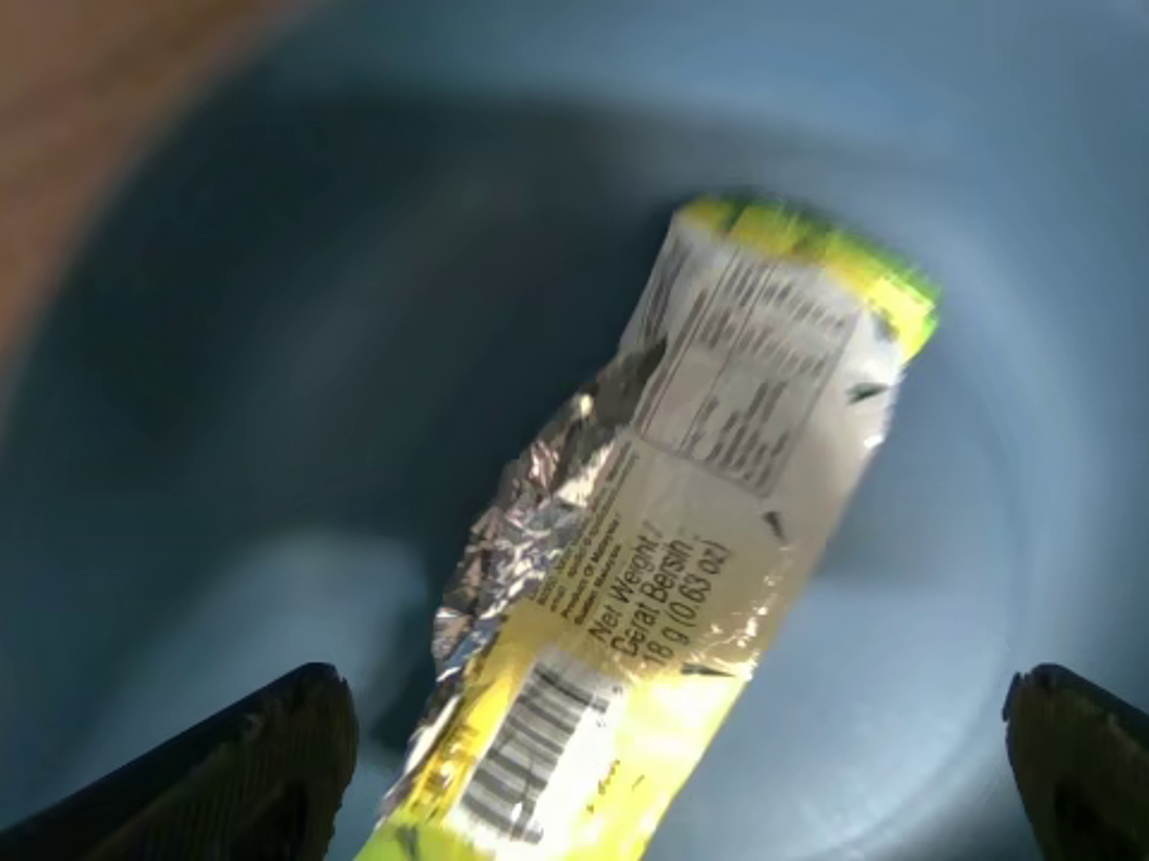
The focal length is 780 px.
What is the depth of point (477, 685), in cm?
11.8
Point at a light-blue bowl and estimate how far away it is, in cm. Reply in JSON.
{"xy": [1143, 515], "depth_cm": 13.5}
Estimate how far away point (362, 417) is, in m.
0.14
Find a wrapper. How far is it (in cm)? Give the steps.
Location: (654, 527)
Edges: (500, 485), (771, 638)
Span in the image = √((771 - 500)² + (638 - 485)²) = 311 px
Physical span ≈ 4.9 cm
Depth = focal length × physical span / span in the image = 780 × 4.9 / 311 = 12.3 cm
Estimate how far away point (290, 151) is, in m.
0.11
